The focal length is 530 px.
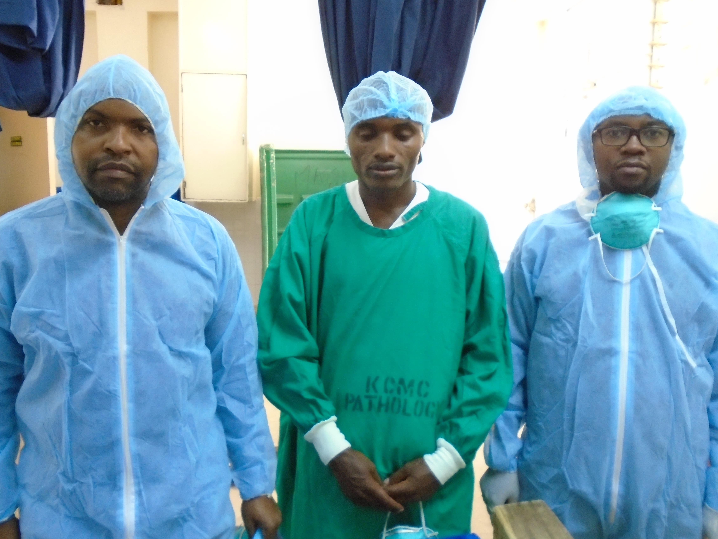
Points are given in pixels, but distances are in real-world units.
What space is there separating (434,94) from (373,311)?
1.71 meters

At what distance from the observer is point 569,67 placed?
11.5 feet

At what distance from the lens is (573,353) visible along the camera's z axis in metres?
1.24

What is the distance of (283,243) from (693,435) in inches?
40.3

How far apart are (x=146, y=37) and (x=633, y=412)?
3.68 meters

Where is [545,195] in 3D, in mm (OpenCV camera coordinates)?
(1278, -509, 3653)

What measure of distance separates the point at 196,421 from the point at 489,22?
3265 mm

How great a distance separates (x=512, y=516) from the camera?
871 millimetres

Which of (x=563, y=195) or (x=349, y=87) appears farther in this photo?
(x=563, y=195)

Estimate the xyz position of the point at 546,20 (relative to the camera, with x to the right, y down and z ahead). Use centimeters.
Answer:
(124, -165, 351)

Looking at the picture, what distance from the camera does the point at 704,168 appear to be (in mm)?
2718

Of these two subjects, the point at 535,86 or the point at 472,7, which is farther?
the point at 535,86

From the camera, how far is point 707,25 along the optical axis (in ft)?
9.07

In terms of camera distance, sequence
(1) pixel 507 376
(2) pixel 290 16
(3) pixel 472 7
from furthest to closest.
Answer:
(2) pixel 290 16, (3) pixel 472 7, (1) pixel 507 376

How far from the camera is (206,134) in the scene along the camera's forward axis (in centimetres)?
339

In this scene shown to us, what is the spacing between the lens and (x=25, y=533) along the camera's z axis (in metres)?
0.94

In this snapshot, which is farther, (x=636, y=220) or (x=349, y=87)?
(x=349, y=87)

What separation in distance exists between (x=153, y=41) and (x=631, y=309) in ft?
12.0

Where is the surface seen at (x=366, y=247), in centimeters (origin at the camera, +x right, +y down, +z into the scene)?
(2, -5, 115)

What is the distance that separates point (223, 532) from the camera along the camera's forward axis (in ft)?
3.37

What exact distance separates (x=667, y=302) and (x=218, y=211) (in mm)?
3006

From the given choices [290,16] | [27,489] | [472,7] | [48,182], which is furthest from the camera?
[48,182]

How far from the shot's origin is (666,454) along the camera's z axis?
3.94ft
